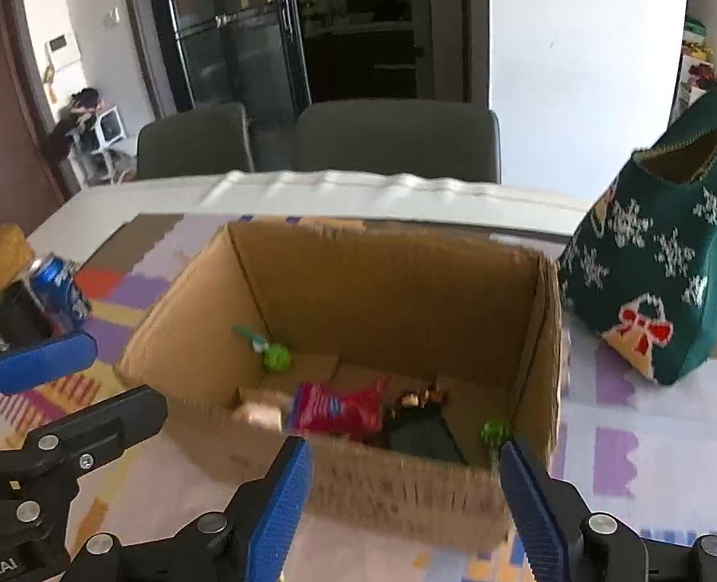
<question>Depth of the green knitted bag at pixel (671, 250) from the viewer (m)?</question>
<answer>0.239</answer>
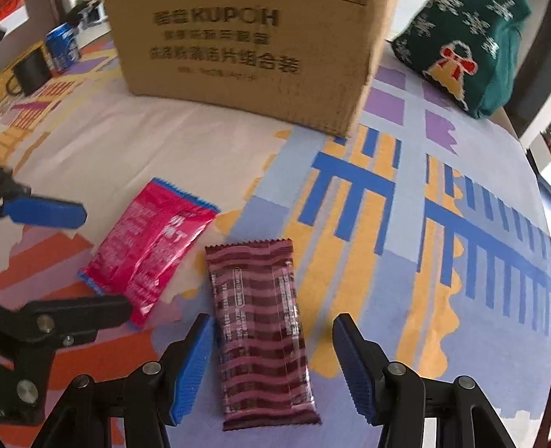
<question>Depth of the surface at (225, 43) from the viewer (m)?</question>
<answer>0.145</answer>
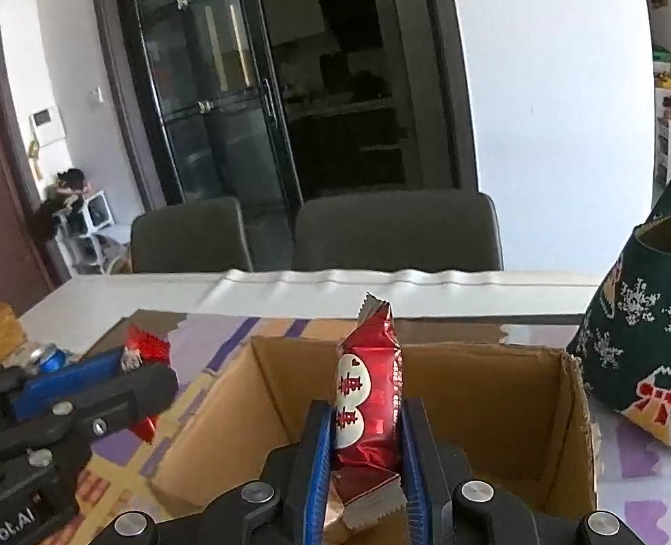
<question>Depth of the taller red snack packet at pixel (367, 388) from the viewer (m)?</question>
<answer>0.110</answer>
